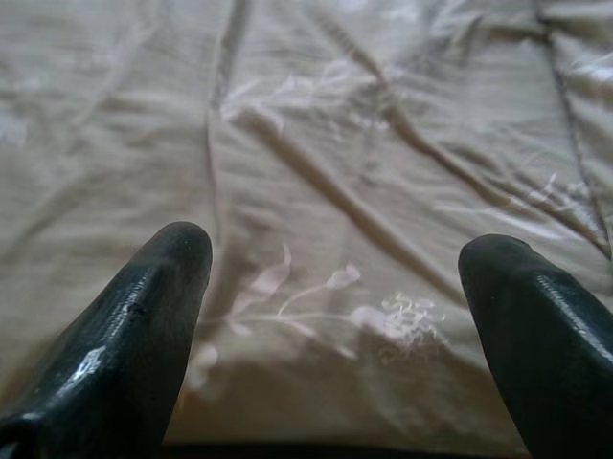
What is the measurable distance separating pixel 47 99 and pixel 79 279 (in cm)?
19.2

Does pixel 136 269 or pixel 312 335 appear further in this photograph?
pixel 312 335

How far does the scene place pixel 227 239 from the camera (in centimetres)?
30.5

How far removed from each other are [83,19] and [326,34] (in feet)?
0.875

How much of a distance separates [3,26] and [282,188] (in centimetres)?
35.0

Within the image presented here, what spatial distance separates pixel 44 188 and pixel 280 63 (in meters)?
0.256

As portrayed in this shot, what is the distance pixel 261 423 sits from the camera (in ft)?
0.936

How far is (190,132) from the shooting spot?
1.159 ft

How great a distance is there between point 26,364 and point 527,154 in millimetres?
466

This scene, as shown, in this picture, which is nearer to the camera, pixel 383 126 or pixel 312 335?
pixel 312 335

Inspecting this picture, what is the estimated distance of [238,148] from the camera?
347 millimetres

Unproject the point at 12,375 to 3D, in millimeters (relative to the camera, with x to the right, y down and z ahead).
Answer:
(-201, 99, 262)

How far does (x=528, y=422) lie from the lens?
0.240ft

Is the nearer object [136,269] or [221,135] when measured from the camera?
[136,269]

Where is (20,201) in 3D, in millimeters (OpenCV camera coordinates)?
(-233, -24, 311)

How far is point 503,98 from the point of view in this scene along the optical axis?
1.408ft

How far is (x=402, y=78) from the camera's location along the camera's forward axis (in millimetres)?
413

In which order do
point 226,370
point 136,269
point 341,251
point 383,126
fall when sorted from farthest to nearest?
point 383,126 → point 341,251 → point 226,370 → point 136,269

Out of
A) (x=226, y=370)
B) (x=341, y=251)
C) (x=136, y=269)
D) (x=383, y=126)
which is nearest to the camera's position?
(x=136, y=269)

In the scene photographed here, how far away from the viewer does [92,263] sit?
0.293 m

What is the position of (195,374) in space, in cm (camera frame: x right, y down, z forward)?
(-7.7, 10.0, 26.7)

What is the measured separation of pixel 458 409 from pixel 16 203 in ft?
1.267

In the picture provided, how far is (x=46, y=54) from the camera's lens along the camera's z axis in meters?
0.388
